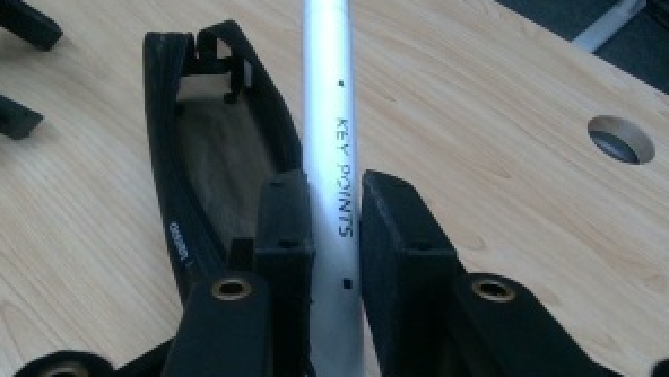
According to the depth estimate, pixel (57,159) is 29.2 centimetres from the camera.
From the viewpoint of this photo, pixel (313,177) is 10.8 centimetres away.
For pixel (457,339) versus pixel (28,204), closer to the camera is pixel (457,339).
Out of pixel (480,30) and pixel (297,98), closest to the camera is pixel (297,98).
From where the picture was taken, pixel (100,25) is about 37.4 centimetres away.
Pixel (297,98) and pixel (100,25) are 17.1 centimetres apart.
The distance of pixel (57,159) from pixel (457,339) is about 29.4 centimetres.
